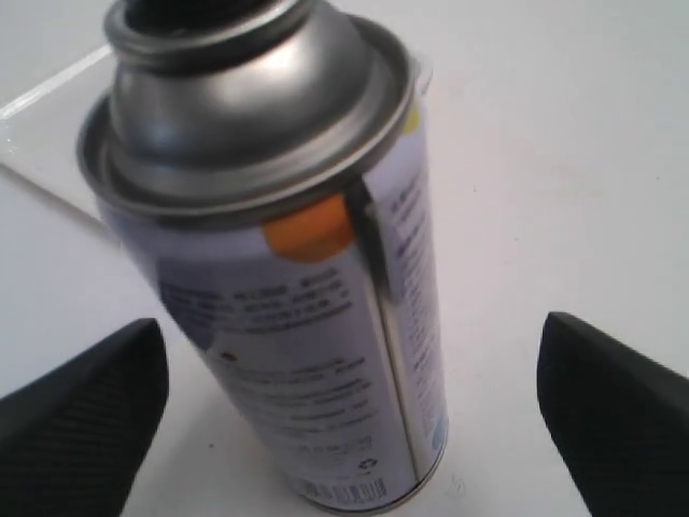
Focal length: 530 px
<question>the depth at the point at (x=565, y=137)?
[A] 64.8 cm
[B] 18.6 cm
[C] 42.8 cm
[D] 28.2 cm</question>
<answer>D</answer>
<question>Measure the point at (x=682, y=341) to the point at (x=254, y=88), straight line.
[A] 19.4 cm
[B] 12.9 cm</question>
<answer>A</answer>
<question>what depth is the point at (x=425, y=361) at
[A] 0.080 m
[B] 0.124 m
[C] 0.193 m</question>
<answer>B</answer>
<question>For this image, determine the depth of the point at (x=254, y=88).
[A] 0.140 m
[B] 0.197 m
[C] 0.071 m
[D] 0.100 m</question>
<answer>C</answer>
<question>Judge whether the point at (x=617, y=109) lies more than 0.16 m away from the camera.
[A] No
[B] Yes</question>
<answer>B</answer>
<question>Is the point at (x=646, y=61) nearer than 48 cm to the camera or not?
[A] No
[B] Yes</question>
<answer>B</answer>
